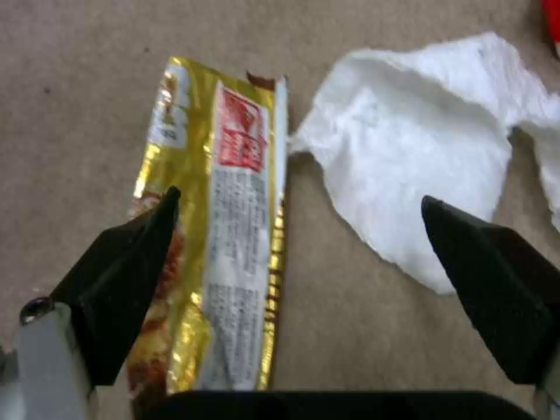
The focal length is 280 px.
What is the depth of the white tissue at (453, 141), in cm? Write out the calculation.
Real span ≈ 12.8 cm
Edge pixels: (354, 231), (531, 71)
Span in the image = √((531 − 354)² + (231 − 71)²) = 239 px
Depth = focal length × real span / span in the image = 280 × 12.8 / 239 = 15.0 cm
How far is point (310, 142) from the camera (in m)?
0.16
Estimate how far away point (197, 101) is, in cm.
14.8
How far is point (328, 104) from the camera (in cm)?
17.1
